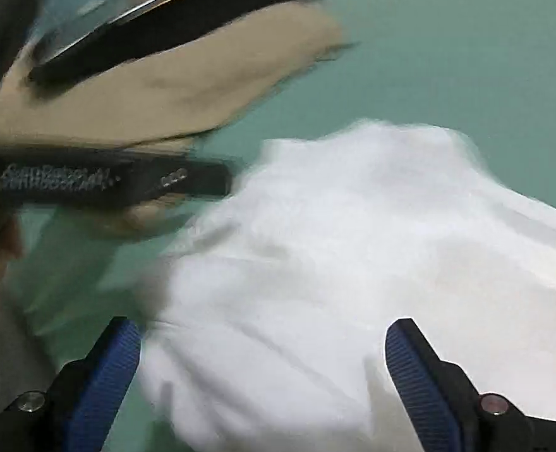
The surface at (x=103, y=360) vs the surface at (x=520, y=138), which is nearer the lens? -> Pretty sure it's the surface at (x=103, y=360).
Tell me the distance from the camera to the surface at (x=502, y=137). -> The depth is 28.0 centimetres.
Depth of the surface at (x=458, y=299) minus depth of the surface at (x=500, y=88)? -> Something like -11.2 centimetres.
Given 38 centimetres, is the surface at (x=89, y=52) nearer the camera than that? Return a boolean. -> True
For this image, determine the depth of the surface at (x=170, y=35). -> Roughly 30.2 centimetres.
